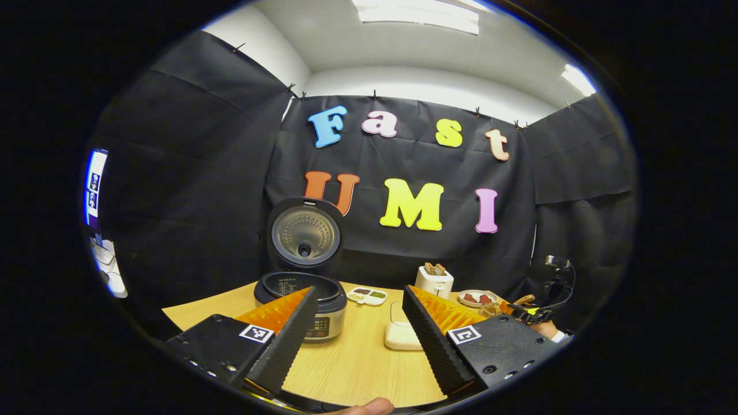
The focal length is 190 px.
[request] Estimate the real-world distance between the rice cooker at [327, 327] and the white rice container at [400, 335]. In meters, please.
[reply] roughly 0.180 m
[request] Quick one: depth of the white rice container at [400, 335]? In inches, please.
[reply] Looks like 13.2 in.
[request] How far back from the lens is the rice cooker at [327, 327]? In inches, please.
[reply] About 11.7 in.
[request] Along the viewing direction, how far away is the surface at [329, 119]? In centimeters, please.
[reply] I'd estimate 112.7 cm.
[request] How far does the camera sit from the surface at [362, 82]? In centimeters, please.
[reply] Looks like 118.3 cm.
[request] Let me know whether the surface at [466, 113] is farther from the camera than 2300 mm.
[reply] nope
